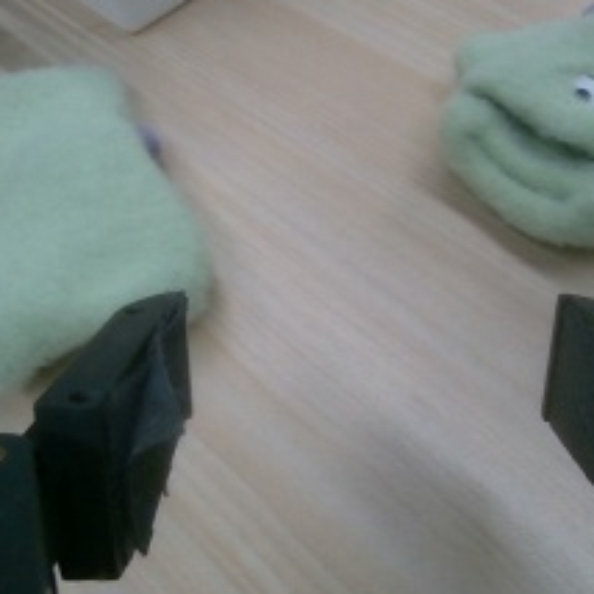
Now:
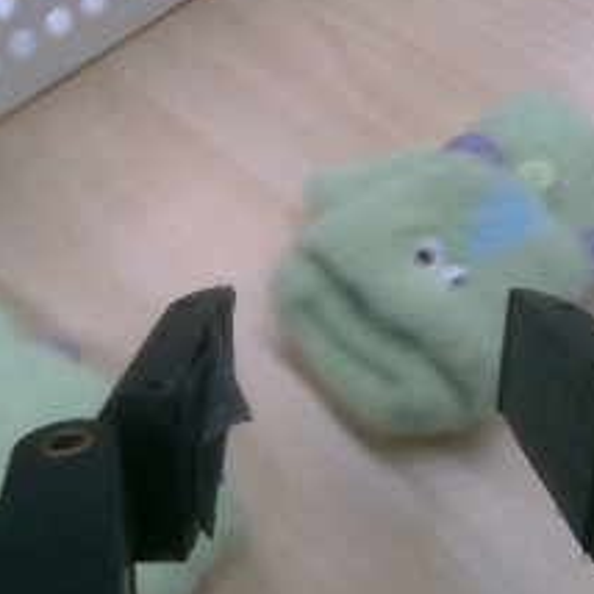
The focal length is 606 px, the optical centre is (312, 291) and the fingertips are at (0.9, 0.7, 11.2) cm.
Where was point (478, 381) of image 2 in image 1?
out of view
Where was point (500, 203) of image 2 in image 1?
out of view
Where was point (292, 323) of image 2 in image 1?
[461, 157]
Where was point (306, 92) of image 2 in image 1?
out of view
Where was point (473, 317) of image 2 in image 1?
out of view
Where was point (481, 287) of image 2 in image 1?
out of view
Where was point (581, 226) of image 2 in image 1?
out of view
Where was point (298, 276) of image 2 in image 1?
[467, 111]
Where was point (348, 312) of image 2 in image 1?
[516, 142]
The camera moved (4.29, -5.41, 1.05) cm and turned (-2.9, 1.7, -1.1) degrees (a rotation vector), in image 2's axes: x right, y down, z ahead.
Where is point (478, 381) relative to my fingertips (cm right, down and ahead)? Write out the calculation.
Match in image 1: out of view, so can't triangulate
Depth ≈ 14.1 cm
Right of the camera = (x - centre x) * depth / focal length = (478 - 312) * 14.1 / 606 = 3.9 cm
Down from the camera = (y - centre y) * depth / focal length = (381 - 291) * 14.1 / 606 = 2.1 cm
Offset = (right, down, depth) - fingertips = (3.9, 2.1, 14.1) - (0.9, 0.7, 11.2) = (3.0, 1.4, 2.9) cm
Between the fingers? no
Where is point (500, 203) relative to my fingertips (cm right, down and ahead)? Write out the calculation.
Match in image 1: out of view, so can't triangulate
Depth ≈ 16.1 cm
Right of the camera = (x - centre x) * depth / focal length = (500 - 312) * 16.1 / 606 = 5.0 cm
Down from the camera = (y - centre y) * depth / focal length = (203 - 291) * 16.1 / 606 = -2.3 cm
Offset = (right, down, depth) - fingertips = (5.0, -2.3, 16.1) - (0.9, 0.7, 11.2) = (4.1, -3.0, 4.9) cm
Between the fingers? no
